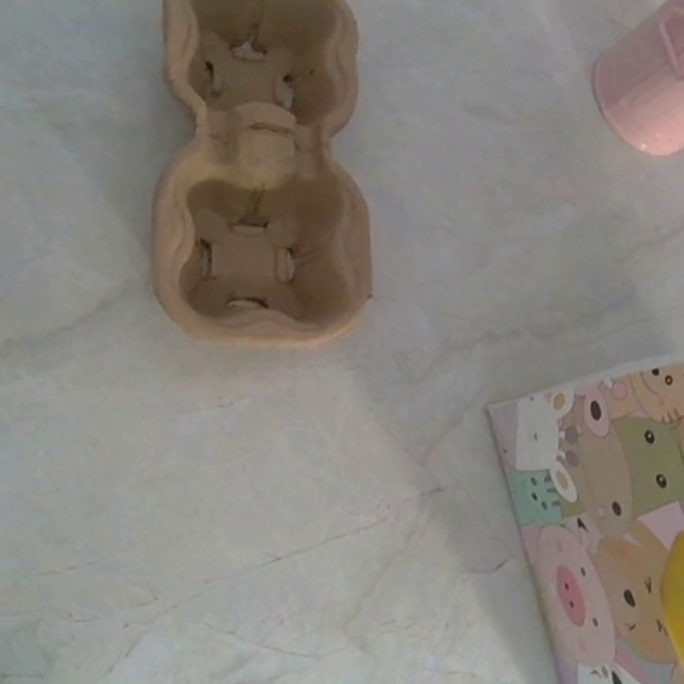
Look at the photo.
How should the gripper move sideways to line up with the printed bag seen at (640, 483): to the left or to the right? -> right
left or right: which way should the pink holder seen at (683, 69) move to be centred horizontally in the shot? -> left
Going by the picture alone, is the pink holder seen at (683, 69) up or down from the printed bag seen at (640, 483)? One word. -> up
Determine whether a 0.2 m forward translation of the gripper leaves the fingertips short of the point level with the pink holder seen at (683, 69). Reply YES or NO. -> YES
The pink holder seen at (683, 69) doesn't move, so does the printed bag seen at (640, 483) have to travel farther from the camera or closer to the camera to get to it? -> farther
